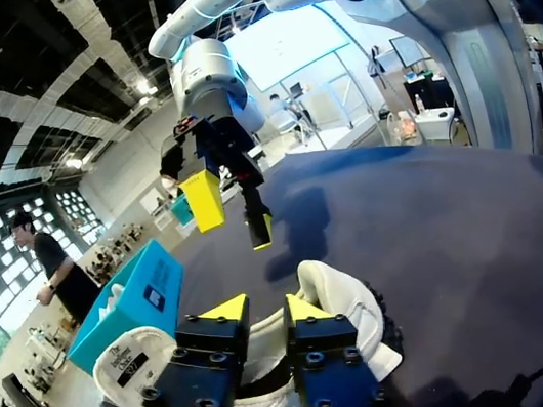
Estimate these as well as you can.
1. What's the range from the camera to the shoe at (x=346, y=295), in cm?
Maybe 12.3 cm.
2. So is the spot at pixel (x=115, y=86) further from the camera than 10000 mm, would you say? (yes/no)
no
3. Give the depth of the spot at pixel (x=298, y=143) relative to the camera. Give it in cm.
Roughly 423.6 cm.
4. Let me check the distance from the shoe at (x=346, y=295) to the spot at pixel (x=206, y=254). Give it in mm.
Just about 555 mm.
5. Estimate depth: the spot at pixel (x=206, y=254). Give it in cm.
61.4 cm or so.
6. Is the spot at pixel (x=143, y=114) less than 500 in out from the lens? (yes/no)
yes
